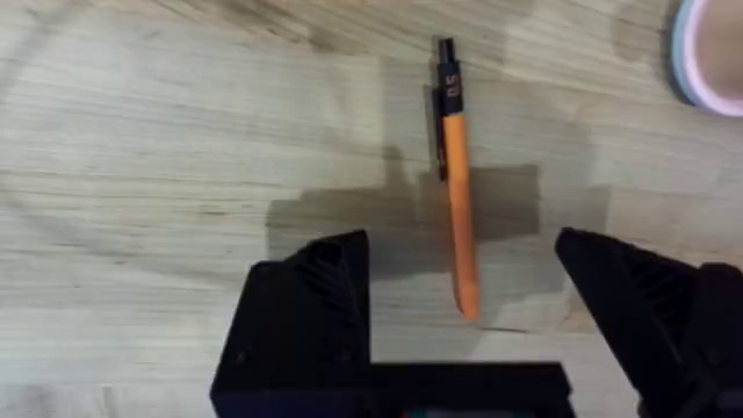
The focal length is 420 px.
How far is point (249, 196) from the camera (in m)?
0.199
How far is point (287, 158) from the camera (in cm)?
19.7
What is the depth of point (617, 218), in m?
0.235
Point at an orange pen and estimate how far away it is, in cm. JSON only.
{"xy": [447, 93], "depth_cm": 19.2}
